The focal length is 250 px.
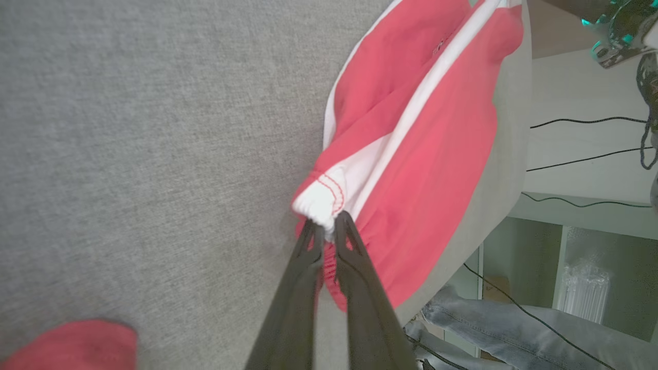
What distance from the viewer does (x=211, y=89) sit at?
4.84 inches

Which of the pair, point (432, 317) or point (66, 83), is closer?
point (66, 83)

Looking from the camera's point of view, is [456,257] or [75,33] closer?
[75,33]

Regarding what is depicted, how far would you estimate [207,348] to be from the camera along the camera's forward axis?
0.139m

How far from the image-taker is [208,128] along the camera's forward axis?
12.4 cm

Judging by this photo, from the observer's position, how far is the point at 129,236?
0.109m

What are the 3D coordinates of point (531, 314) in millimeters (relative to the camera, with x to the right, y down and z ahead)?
(589, 347, 704)

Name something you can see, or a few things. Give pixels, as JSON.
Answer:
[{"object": "garment", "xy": [421, 170]}]

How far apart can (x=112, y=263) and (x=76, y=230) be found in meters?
0.019

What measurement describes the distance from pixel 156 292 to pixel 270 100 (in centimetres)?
11.5

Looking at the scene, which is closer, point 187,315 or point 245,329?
point 187,315

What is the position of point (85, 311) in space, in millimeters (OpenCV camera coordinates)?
(-104, 50, 102)

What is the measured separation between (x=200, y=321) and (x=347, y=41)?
19.7 centimetres

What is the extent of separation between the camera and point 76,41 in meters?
0.091

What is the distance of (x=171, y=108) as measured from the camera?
0.372ft

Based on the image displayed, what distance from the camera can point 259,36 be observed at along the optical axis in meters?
0.135

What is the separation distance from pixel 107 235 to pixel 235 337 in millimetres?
91

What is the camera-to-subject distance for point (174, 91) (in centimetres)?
11.3
